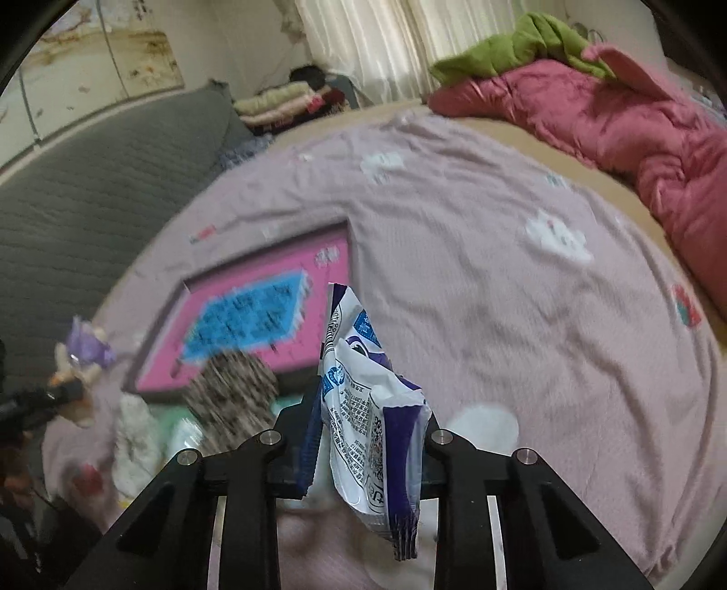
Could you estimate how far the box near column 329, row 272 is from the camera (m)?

0.323 m.

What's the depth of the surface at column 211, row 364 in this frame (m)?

0.186 m.

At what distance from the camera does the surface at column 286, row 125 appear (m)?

1.500 m.

